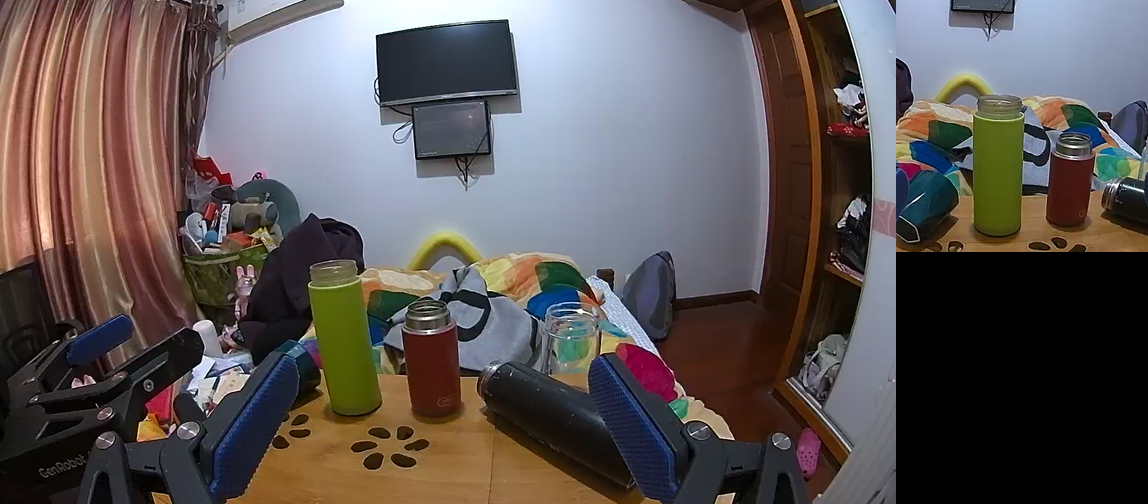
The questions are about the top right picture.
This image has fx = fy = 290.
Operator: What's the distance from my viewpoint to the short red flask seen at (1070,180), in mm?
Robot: The short red flask seen at (1070,180) sits about 352 millimeters away.
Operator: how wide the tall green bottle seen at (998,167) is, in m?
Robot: 0.059 meters wide.
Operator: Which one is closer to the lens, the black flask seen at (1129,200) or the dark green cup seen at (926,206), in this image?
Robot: The dark green cup, it seems.
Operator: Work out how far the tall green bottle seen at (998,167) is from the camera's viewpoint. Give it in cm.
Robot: The tall green bottle seen at (998,167) sits about 32.4 centimeters away.
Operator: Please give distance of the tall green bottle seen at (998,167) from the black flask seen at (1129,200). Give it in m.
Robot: My estimate is 0.189 meters.
